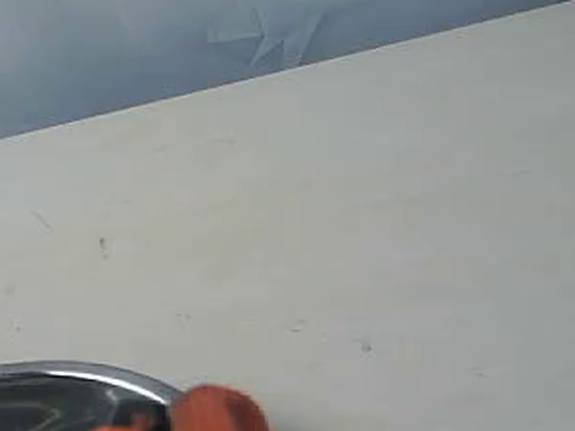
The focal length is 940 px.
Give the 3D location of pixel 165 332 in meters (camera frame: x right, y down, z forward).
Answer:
(-0.059, 0.057, 0.454)

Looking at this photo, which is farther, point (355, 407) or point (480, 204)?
point (480, 204)

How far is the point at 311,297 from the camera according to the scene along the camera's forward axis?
45.6cm

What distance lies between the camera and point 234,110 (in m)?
0.652

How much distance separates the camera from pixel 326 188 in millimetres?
537

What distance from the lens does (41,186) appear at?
61.0cm

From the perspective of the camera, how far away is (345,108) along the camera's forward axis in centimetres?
61.7

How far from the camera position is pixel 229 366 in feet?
1.394

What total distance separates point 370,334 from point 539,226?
0.343 feet

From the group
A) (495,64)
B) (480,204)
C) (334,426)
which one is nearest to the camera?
(334,426)

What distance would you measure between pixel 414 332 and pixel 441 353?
18 mm

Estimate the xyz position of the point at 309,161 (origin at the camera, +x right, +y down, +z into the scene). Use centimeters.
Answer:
(1.3, -3.2, 56.9)

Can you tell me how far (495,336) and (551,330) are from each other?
0.071 feet

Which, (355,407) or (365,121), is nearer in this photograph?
(355,407)

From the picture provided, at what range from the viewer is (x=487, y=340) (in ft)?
1.346

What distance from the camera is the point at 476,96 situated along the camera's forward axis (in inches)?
23.37

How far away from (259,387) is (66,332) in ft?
0.381

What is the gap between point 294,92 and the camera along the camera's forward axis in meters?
0.653

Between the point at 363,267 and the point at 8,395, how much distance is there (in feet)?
0.595

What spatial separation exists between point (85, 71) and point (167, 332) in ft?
1.160

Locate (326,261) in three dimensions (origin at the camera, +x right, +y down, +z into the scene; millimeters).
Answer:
(19, 23, 479)

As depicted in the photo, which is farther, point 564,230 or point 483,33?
point 483,33

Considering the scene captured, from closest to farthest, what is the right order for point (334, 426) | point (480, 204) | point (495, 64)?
point (334, 426)
point (480, 204)
point (495, 64)
